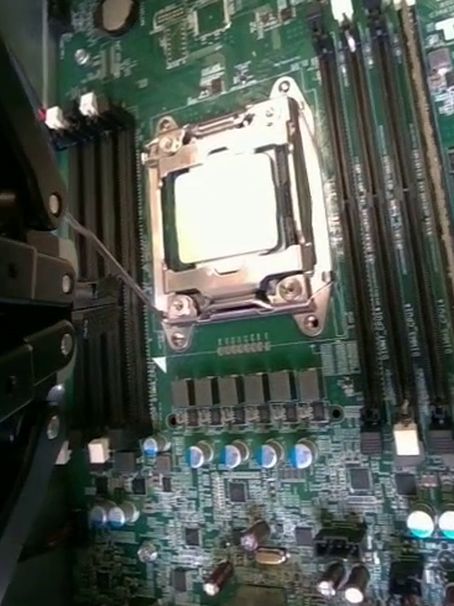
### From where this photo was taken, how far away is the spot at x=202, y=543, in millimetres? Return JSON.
{"result_mm": 191}

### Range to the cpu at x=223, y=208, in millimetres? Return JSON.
{"result_mm": 188}

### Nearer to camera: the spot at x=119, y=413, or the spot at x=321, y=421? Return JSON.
{"result": "spot at x=321, y=421"}

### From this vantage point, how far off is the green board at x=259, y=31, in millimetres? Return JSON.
{"result_mm": 196}

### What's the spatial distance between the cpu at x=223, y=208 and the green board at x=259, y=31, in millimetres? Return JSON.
{"result_mm": 79}

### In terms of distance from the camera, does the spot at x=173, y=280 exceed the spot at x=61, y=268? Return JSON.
{"result": true}

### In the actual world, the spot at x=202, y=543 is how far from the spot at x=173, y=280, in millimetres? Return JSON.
{"result_mm": 101}

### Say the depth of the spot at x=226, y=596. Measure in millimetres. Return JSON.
{"result_mm": 183}

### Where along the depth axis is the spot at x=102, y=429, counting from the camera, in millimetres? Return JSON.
{"result_mm": 197}

